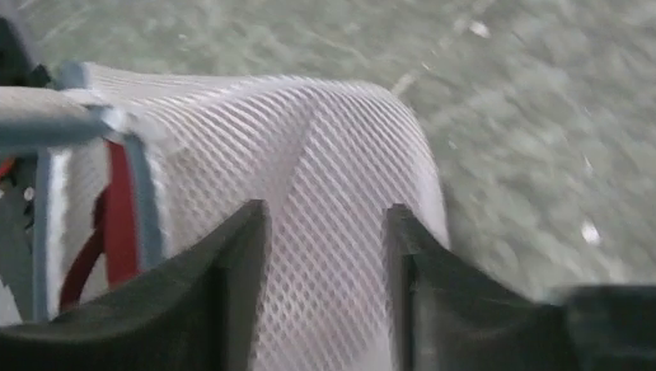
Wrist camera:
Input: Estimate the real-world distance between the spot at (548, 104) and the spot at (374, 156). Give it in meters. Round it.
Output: Just about 0.10 meters.
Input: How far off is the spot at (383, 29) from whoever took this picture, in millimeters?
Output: Approximately 299 millimeters.
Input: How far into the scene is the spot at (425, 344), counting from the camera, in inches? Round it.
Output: It's roughly 3 inches from the lens.
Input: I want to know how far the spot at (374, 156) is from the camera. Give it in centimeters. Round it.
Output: I'd say 20 centimeters.
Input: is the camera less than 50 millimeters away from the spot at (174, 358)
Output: Nope
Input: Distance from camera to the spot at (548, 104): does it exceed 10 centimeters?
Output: Yep
